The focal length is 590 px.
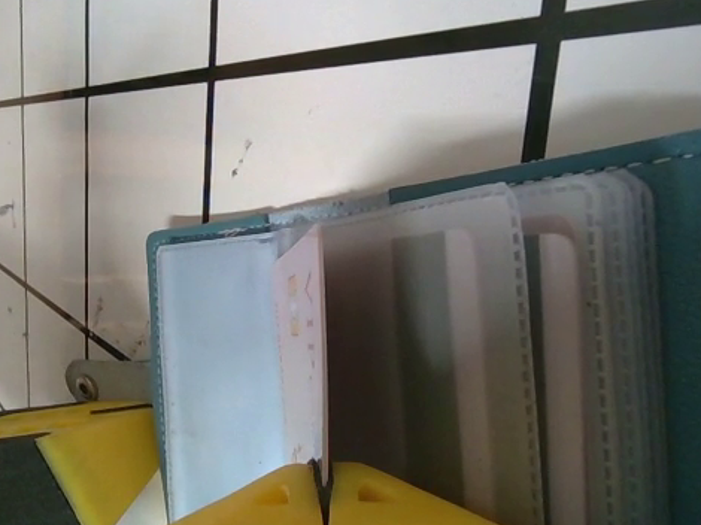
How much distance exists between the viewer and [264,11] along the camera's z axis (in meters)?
0.14

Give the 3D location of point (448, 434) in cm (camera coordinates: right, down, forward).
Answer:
(1.4, 2.6, 8.8)

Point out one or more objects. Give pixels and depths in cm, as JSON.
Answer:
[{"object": "white-pink credit card", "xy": [302, 351], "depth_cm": 10.9}]

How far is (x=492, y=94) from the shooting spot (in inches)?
3.83

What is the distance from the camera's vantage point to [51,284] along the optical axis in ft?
0.93

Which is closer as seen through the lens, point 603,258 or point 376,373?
point 603,258

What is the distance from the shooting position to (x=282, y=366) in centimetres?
12.9

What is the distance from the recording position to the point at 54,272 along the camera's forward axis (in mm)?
278

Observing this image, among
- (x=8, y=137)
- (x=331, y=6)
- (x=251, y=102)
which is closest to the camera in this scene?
(x=331, y=6)

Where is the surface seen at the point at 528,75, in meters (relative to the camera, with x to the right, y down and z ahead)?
(0.027, -0.029, 0.093)

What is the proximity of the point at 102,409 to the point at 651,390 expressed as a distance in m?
0.17

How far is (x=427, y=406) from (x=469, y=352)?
0.01 metres

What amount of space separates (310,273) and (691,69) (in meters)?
0.06

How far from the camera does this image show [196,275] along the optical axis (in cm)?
15.5

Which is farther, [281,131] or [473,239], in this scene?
[281,131]

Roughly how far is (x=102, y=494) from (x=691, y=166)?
16.5 centimetres

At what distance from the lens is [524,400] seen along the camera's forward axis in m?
0.08

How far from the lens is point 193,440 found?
0.519ft
